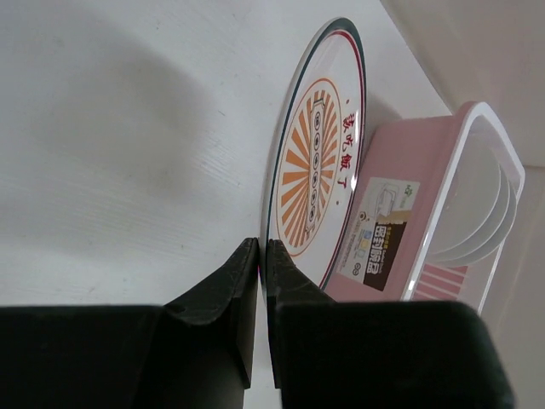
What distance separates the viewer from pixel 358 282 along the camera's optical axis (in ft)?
1.474

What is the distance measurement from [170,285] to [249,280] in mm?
274

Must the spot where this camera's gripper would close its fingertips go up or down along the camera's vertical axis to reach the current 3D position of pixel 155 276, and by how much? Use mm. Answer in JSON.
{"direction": "down", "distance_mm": 52}

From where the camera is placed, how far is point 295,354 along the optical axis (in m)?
0.031

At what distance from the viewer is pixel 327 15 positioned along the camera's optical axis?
1.362 ft

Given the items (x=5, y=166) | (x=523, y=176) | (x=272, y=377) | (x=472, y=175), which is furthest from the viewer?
(x=523, y=176)

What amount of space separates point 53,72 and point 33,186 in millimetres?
89

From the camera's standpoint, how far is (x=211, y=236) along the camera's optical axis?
0.374 meters

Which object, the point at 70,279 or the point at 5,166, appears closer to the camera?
the point at 5,166

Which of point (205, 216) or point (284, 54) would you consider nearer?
point (205, 216)

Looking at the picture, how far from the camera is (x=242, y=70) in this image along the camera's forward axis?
1.170ft

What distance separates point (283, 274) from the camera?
100 millimetres

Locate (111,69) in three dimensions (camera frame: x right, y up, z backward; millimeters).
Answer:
(-137, 117, -277)

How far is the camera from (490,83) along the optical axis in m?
0.568

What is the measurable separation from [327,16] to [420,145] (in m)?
0.206

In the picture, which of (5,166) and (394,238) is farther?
(394,238)

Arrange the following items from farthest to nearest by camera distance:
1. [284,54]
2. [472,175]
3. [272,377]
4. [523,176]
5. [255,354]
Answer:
[523,176]
[255,354]
[472,175]
[284,54]
[272,377]

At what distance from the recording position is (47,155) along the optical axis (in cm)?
25.9

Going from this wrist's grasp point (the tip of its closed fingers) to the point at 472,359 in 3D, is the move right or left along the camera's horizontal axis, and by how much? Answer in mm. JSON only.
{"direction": "right", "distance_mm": 24}

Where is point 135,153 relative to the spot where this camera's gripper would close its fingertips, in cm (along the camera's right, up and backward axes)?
(-12.1, 6.7, -15.3)

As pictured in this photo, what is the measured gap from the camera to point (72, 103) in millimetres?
264

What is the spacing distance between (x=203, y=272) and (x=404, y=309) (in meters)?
0.361

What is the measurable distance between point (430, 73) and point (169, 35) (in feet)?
1.632

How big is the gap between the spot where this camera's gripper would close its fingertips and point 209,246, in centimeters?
23.7

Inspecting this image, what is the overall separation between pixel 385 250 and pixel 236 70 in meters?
0.286

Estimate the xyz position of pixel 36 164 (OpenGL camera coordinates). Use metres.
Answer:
(-0.185, 0.034, -0.255)

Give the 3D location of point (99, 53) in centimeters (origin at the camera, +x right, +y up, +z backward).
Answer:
(-14.3, 12.7, -26.9)
